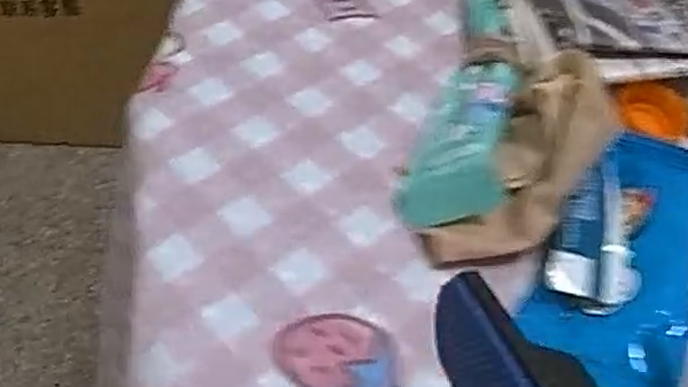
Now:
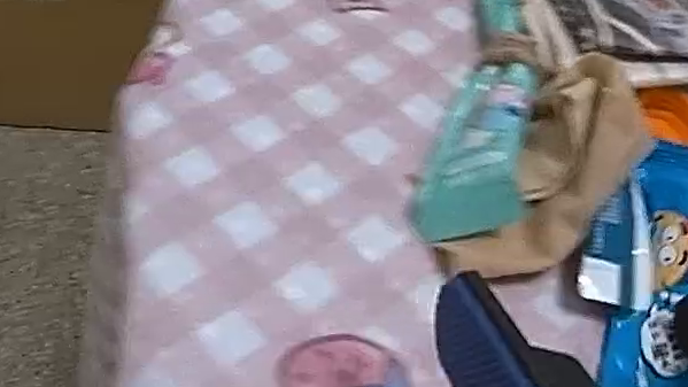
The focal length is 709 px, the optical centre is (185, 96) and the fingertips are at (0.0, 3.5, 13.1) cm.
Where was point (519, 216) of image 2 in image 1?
[499, 203]
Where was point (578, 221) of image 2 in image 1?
[551, 205]
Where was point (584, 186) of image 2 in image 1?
[557, 174]
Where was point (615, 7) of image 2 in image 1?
[593, 7]
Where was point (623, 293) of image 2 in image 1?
[595, 286]
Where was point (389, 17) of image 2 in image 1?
[380, 23]
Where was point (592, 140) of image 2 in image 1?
[565, 132]
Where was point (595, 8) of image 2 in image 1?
[574, 9]
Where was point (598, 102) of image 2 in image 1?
[573, 95]
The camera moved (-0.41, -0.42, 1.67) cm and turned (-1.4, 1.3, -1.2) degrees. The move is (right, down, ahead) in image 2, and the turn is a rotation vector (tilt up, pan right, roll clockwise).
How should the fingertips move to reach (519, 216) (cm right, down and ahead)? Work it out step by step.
Match in image 1: (499, 203)
Lens distortion: too large to triangulate
Depth ≈ 16.2 cm
Right of the camera ≈ 8.4 cm
Down from the camera ≈ 3.0 cm
Offset = (right, down, depth) − fingertips = (8.4, 3.0, 16.2) − (0.0, 3.5, 13.1) = (8.4, -0.5, 3.1) cm
If I closed now, would that point be between the fingertips? no
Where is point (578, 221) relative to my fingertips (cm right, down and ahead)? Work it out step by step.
Match in image 1: (551, 205)
Lens distortion: too large to triangulate
Depth ≈ 15.8 cm
Right of the camera ≈ 10.0 cm
Down from the camera ≈ 3.2 cm
Offset = (right, down, depth) − fingertips = (10.0, 3.2, 15.8) − (0.0, 3.5, 13.1) = (10.0, -0.3, 2.7) cm
If I closed now, would that point be between the fingertips? no
